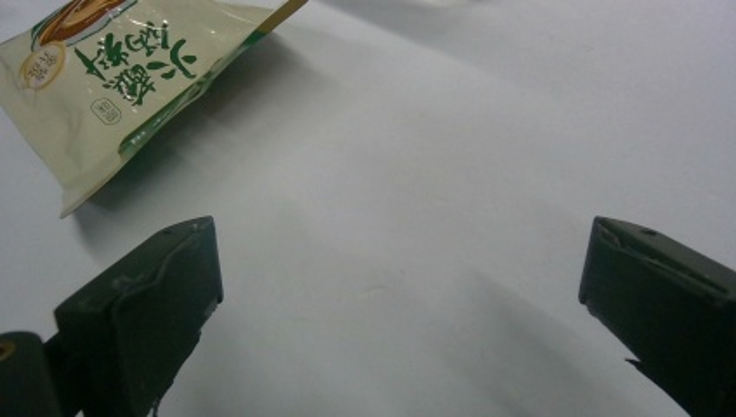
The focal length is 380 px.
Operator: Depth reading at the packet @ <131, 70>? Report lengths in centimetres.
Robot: 18.4 cm.
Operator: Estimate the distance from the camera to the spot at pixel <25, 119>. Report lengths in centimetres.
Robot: 18.5 cm.
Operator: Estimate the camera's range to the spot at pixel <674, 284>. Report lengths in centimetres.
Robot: 6.6 cm.
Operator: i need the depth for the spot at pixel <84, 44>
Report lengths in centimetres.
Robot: 19.1 cm.
